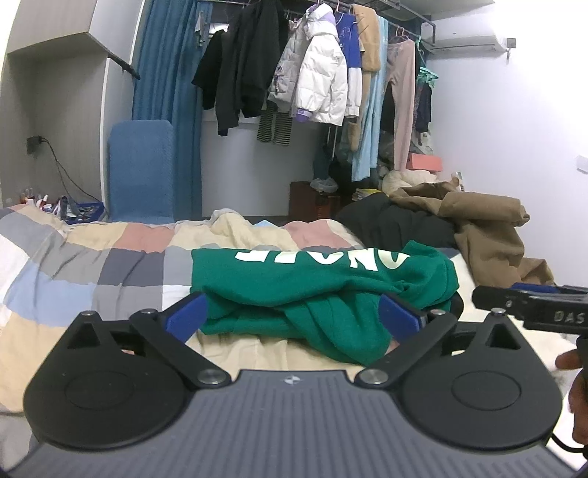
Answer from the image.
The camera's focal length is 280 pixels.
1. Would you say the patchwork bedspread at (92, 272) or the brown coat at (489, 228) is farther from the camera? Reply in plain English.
The brown coat is the more distant one.
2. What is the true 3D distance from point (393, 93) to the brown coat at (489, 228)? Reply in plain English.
Just about 1.42 m.
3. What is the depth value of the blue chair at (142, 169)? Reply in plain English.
Maybe 1.28 m.
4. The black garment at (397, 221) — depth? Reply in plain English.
Depth: 0.75 m.
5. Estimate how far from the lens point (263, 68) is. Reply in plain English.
That's 1.17 m.
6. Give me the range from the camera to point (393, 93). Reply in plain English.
It's roughly 1.65 m from the lens.
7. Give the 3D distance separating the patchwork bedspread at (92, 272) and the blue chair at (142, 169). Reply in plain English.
~0.91 m
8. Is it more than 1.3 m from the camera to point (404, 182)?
Yes
